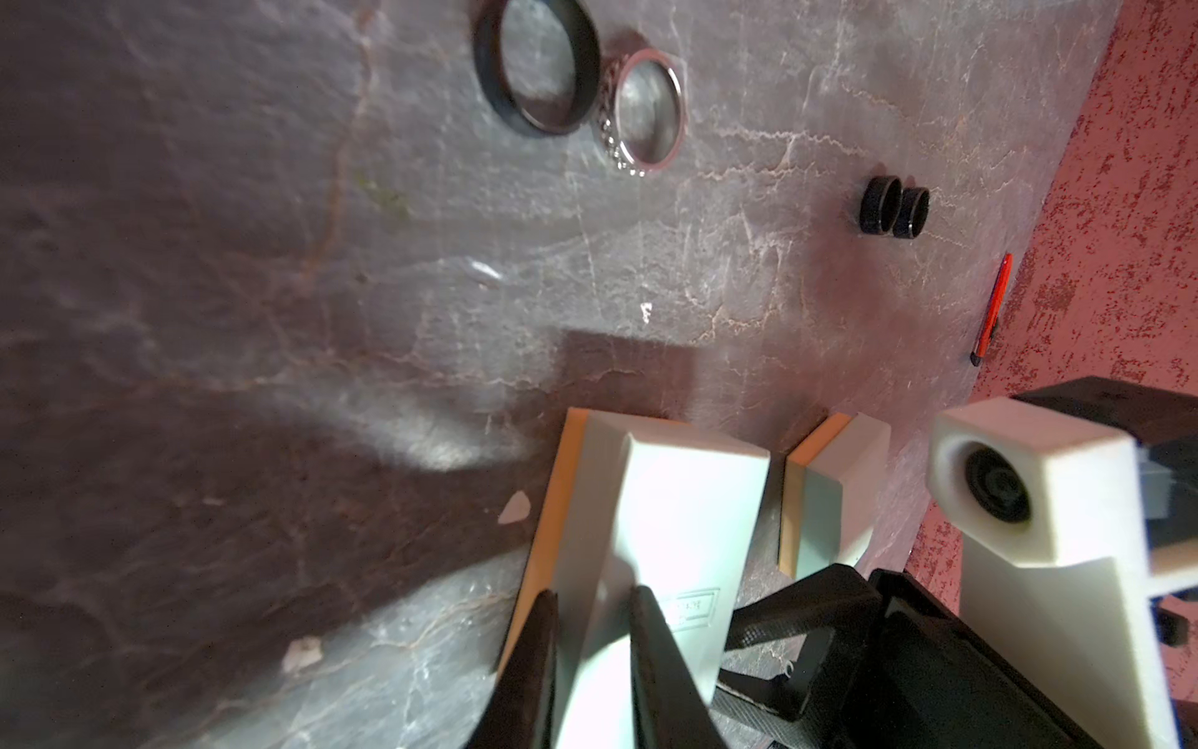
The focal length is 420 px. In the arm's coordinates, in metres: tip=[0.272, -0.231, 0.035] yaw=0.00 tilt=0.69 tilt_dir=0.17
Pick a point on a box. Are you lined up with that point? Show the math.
Box: at (660, 505)
Spot straight below the gripper: (594, 610)
Offset right in the image ~ 0.015 m
Offset up in the image ~ 0.022 m
Image right, in the arm's axes = (cos(yaw), sin(yaw)) = (cos(0.00), sin(0.00)) = (1.000, 0.000)
Image up, in the arm's axes = (-sin(yaw), cos(yaw)) = (0.000, 1.000)
Move = offset right * image right + offset up * image up = 0.015 * (1.000, 0.000) + 0.022 * (0.000, 1.000) = (0.015, 0.022) m
New position = tip + move = (0.272, -0.231) + (0.015, 0.022) = (0.287, -0.209) m
Length of the move = sqrt(0.015**2 + 0.022**2) = 0.027 m
Lined up (within 0.02 m)? 0.027 >= 0.02, so no
